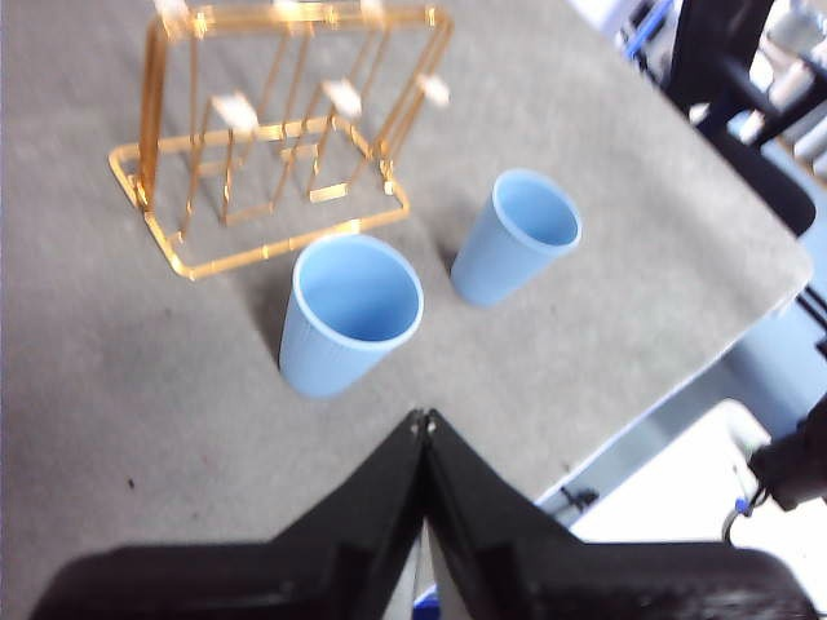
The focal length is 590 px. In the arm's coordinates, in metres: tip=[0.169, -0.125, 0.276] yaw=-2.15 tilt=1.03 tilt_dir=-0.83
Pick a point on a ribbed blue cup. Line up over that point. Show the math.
Ribbed blue cup: at (354, 309)
Going straight down, the gripper lands at: (245, 618)
Error right in the picture ≈ 0.038 m
Error up in the picture ≈ 0.197 m
Picture right, in the arm's axes = (cos(yaw), sin(yaw)) = (cos(-2.15), sin(-2.15)) = (-0.547, -0.837)
Picture up, in the arm's axes = (-sin(yaw), cos(yaw)) = (0.837, -0.547)
Move = error right × picture right + error up × picture up = 0.038 × (-0.547, -0.837) + 0.197 × (0.837, -0.547) = (0.144, -0.140) m
New position = tip + move = (0.169, -0.125) + (0.144, -0.140) = (0.313, -0.265) m
Length of the move = √(0.144² + (-0.140)²) = 0.201 m
Already lined up (within 0.02 m)? 0.201 ≥ 0.02, so no
